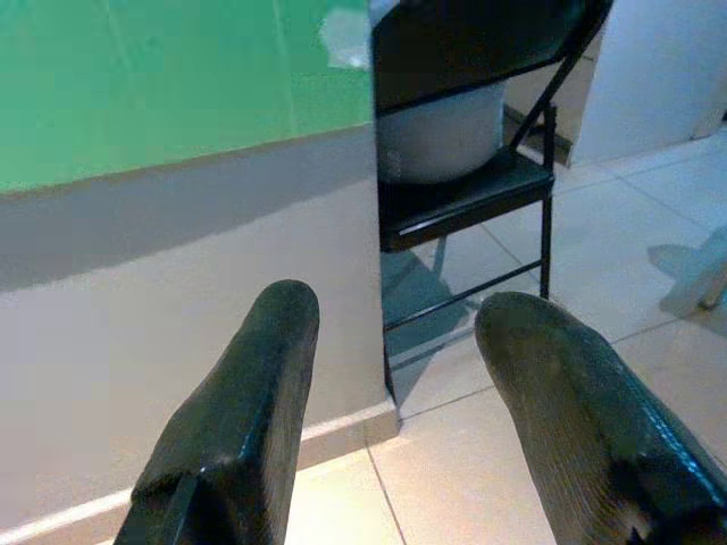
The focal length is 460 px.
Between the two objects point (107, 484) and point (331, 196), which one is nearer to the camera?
point (331, 196)

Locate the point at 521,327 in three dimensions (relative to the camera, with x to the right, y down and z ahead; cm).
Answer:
(2.8, 1.0, 8.5)

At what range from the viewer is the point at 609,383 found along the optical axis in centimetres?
6.4

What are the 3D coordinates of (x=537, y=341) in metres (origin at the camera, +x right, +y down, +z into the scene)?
(0.029, 0.012, 0.080)

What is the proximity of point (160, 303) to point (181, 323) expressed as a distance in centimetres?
3.8

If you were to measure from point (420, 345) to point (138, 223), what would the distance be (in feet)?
2.233

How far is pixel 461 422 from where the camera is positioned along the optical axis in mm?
873

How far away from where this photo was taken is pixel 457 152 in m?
0.784

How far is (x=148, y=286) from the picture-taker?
49.5 cm

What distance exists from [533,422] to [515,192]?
789 millimetres

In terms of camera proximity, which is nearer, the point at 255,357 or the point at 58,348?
the point at 255,357

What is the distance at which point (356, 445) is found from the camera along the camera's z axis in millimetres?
839

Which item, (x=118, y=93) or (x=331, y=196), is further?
(x=331, y=196)

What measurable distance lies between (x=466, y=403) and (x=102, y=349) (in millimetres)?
641

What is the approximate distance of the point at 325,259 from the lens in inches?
22.30

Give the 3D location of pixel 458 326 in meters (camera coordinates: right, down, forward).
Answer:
(0.200, 0.120, 1.033)

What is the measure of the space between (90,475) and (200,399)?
2.465 ft

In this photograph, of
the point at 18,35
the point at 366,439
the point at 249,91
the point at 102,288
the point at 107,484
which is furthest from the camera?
the point at 366,439

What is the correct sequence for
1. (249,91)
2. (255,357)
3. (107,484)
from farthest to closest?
(107,484), (249,91), (255,357)

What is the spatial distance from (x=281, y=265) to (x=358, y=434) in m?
0.412

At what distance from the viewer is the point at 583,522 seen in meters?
0.064

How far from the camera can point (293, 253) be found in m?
0.542

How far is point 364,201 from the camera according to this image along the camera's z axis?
53.4cm
